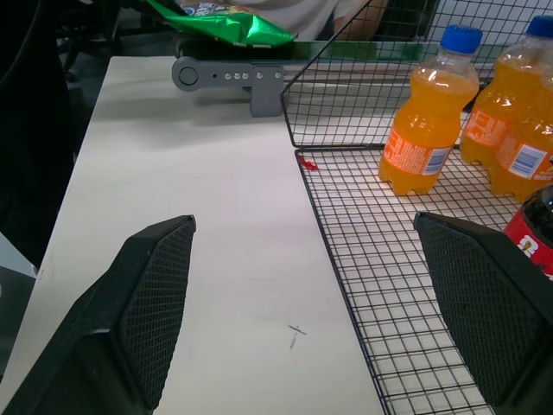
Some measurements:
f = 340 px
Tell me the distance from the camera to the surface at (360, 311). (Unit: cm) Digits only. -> 25.8
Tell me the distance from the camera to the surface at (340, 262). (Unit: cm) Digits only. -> 29.4
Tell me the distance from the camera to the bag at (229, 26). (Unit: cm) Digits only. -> 40.1
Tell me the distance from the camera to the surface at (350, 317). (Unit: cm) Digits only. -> 25.3
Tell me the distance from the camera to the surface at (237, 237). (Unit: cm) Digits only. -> 30.6
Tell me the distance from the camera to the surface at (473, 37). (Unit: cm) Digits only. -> 28.3
